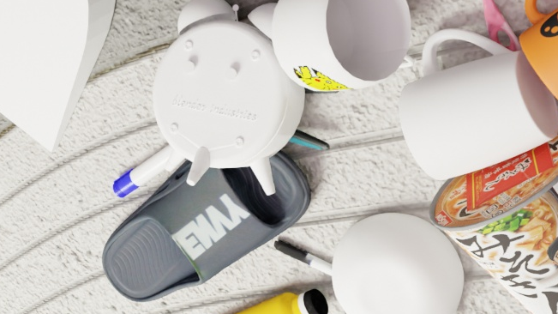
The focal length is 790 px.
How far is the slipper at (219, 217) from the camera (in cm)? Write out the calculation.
Opposite edges: (107, 278), (292, 159)
Actual size across the view ≈ 21.3 cm
Size in the image = sqrt((292 - 107)^2 + (278 - 159)^2) = 220 px
Depth = focal length * actual size / size in the image = 790 * 21.3 / 220 = 76.5 cm
